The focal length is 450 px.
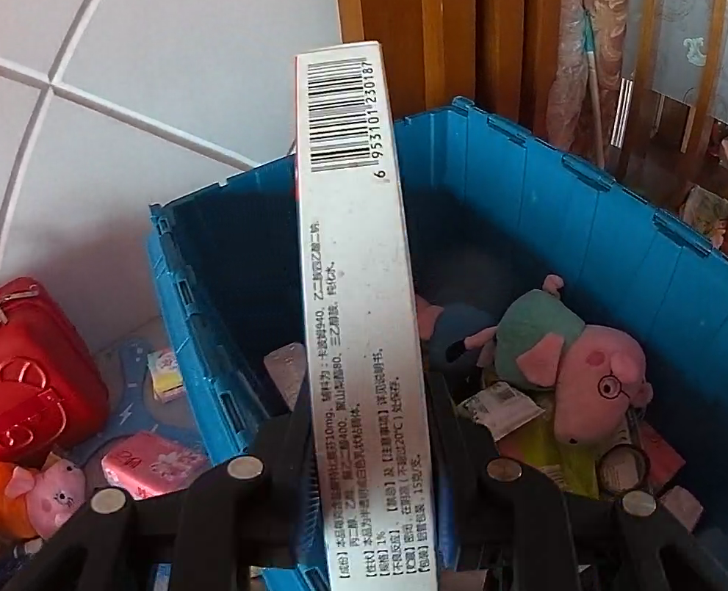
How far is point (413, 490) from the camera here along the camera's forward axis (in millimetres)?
84

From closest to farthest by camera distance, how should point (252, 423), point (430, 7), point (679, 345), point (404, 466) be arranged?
1. point (404, 466)
2. point (252, 423)
3. point (679, 345)
4. point (430, 7)

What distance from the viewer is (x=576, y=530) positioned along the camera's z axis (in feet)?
0.217

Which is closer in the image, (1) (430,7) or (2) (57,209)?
(2) (57,209)

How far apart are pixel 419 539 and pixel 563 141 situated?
43.27 inches

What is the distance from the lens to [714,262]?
0.987 ft

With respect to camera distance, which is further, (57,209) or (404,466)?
(57,209)

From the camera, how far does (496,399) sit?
447 mm

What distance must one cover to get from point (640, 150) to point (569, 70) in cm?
57.0

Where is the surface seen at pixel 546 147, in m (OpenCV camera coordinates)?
(0.193, -0.154, 0.431)

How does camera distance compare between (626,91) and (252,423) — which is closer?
(252,423)

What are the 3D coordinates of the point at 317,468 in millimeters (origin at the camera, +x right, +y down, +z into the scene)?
(-9, 35, 87)

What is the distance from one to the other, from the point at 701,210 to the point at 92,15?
155.2 centimetres

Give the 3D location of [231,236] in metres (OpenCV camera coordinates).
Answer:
(-0.150, -0.066, 0.492)

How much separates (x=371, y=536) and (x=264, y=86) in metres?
0.696

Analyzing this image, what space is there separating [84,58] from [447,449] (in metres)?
0.629

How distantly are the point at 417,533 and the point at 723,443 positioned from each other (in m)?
0.436

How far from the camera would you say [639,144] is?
1.193 meters

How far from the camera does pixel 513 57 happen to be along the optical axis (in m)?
0.733

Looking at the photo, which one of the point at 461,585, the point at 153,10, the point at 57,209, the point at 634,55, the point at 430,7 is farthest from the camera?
the point at 634,55

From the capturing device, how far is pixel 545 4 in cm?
69.9

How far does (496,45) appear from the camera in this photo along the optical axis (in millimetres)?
691

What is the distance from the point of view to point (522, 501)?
71 mm
